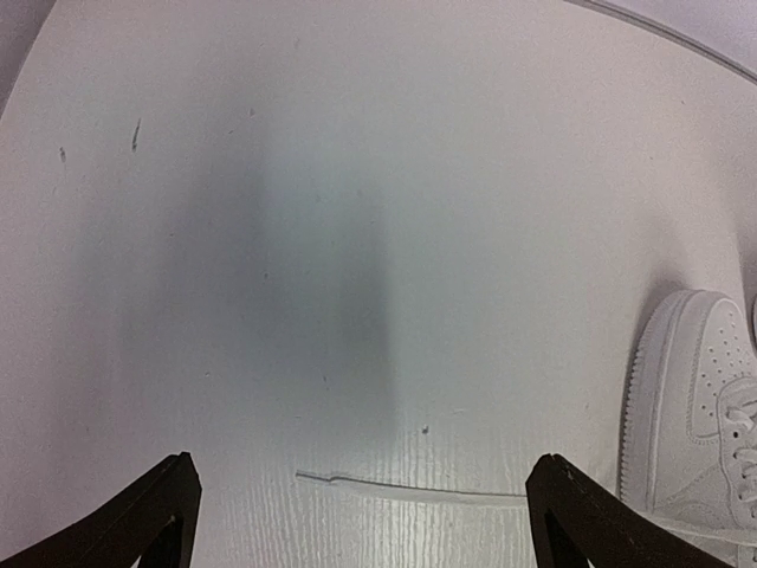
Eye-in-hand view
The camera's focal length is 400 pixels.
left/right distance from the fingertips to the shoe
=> 19.4 centimetres to the right
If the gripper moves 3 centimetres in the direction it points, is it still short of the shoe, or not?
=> yes
